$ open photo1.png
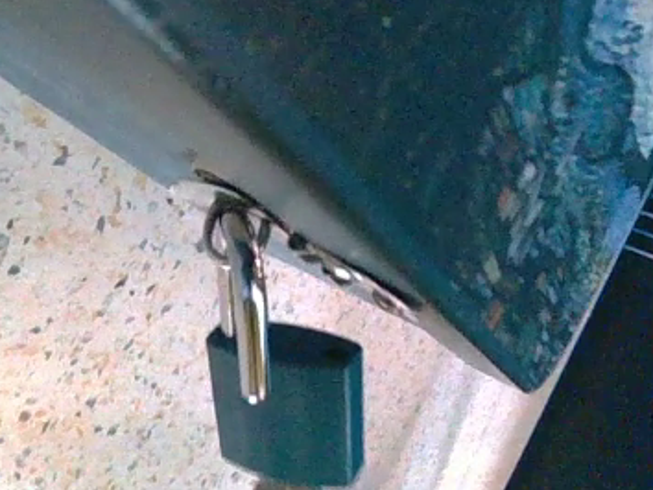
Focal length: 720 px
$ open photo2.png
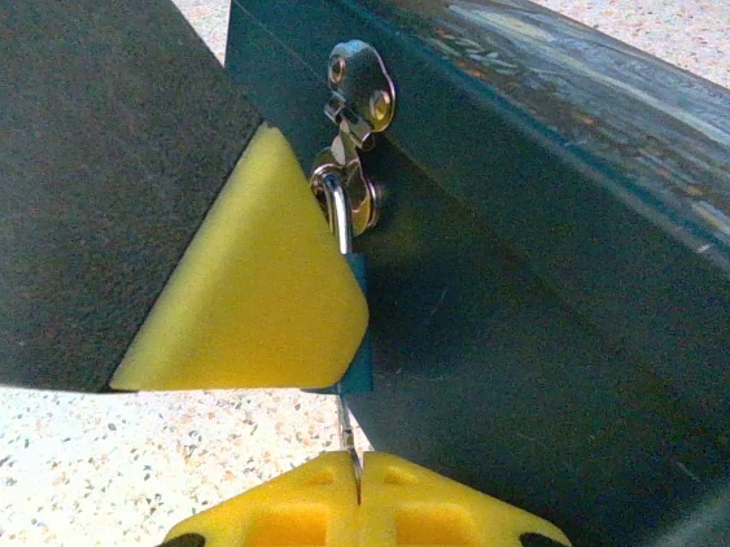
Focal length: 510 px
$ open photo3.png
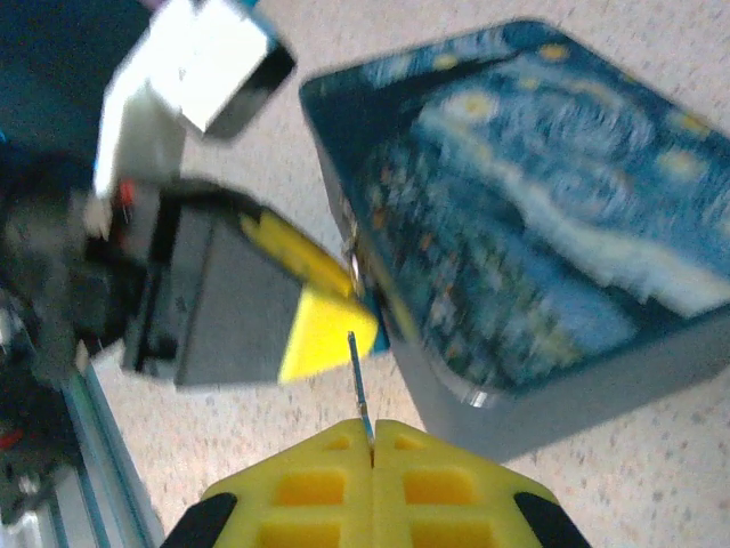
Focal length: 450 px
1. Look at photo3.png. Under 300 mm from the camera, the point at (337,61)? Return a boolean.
False
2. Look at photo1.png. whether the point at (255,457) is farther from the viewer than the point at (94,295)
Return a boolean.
False
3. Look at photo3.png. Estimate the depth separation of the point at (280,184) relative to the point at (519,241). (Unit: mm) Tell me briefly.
Close to 232 mm.
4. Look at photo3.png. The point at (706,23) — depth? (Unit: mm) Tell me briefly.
I'd estimate 256 mm.
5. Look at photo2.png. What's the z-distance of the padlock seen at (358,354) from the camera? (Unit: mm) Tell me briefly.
It's 87 mm away.
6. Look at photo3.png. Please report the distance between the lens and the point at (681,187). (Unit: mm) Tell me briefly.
The point at (681,187) sits about 143 mm away.
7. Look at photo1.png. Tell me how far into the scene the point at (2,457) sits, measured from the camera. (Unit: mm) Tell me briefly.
Somewhere near 136 mm.
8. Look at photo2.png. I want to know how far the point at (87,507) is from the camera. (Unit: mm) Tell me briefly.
I'd say 181 mm.
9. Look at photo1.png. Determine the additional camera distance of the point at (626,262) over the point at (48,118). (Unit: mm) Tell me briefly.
583 mm farther.
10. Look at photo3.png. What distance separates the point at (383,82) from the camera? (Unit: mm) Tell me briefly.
Estimated at 201 mm.
